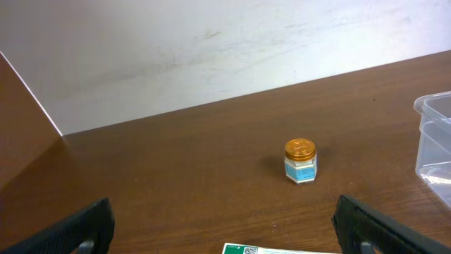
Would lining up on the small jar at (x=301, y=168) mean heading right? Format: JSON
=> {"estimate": true}
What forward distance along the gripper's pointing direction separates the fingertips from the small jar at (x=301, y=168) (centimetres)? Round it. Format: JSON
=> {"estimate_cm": 18}
